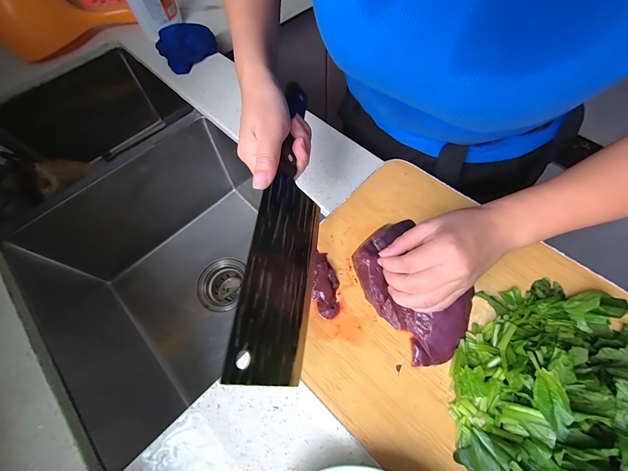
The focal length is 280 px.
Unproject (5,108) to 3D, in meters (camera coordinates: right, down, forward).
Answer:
(-0.595, -0.246, 0.531)

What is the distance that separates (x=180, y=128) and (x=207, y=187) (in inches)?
5.55

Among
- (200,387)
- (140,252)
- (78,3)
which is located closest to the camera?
(200,387)

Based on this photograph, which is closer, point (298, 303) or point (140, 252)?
point (298, 303)

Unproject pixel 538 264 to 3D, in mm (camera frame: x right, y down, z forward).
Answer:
(256, 34, 315)

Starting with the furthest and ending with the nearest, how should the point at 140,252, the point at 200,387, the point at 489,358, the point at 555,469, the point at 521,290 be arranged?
the point at 140,252 > the point at 200,387 > the point at 521,290 > the point at 489,358 > the point at 555,469

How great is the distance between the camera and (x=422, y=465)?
235 millimetres

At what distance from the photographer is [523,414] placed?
221 millimetres

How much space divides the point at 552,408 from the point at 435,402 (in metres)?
0.09

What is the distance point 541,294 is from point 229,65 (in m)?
0.62

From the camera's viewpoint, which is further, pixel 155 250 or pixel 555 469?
pixel 155 250

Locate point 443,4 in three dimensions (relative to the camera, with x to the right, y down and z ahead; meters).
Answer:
(0.072, -0.129, 0.153)

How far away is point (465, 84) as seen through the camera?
0.17 metres

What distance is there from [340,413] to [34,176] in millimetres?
566

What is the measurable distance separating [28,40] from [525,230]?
0.94 metres

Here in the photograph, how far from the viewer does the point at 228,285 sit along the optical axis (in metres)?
0.60

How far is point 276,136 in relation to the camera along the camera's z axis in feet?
0.79

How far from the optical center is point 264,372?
0.680 ft

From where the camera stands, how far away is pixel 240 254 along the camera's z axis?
0.70m

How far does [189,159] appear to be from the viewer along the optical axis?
53.1 centimetres

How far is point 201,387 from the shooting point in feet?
1.52

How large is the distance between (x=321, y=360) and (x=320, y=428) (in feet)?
0.20

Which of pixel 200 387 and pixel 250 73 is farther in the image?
pixel 200 387
